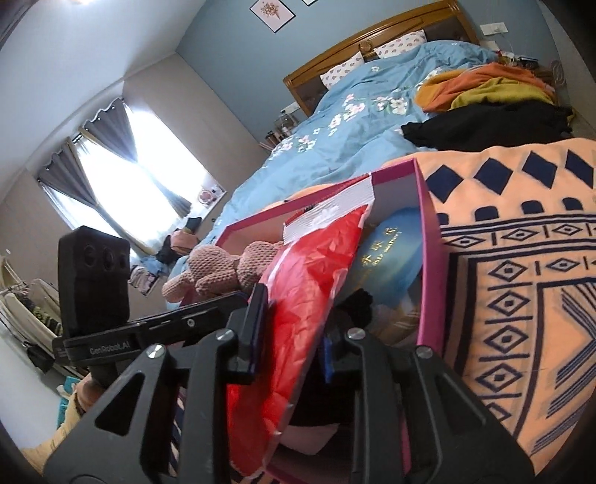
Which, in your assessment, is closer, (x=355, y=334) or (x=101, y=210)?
(x=355, y=334)

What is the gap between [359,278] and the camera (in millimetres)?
169

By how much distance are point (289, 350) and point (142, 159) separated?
268.1cm

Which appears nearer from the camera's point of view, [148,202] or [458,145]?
[458,145]

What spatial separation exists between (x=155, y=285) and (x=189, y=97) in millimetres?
2134

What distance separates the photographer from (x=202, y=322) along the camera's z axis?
0.415 feet

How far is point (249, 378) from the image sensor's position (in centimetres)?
6.6

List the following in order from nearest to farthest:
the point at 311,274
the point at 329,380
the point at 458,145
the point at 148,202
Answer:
the point at 329,380
the point at 311,274
the point at 458,145
the point at 148,202

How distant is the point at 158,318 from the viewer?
0.110 meters

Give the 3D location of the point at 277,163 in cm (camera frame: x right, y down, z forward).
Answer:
(-6.4, -40.6, 128.1)

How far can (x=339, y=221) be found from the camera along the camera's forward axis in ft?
0.416

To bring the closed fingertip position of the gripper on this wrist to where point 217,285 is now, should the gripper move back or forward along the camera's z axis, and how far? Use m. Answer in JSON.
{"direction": "forward", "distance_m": 0.085}

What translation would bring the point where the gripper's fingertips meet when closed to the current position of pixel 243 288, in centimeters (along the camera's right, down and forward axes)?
(-4.9, 2.1, 10.3)

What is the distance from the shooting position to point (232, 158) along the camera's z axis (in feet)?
8.372

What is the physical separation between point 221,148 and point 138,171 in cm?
100.2

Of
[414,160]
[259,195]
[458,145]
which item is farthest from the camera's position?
[259,195]

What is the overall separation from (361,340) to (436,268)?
87mm

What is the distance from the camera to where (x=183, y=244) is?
2.037 m

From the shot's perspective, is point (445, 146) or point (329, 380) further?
point (445, 146)

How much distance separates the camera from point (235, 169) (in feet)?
8.425

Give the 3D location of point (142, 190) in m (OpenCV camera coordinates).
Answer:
(-1.584, -0.465, 2.094)

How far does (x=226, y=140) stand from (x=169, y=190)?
0.886m

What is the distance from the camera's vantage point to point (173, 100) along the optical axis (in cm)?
207.7

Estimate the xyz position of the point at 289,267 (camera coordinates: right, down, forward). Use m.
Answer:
(0.000, 0.018, 0.121)

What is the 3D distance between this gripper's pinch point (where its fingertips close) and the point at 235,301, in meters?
0.038

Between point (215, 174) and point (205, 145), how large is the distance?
1.196ft

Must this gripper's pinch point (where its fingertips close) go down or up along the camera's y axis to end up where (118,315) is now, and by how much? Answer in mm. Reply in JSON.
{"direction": "down", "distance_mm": 33}
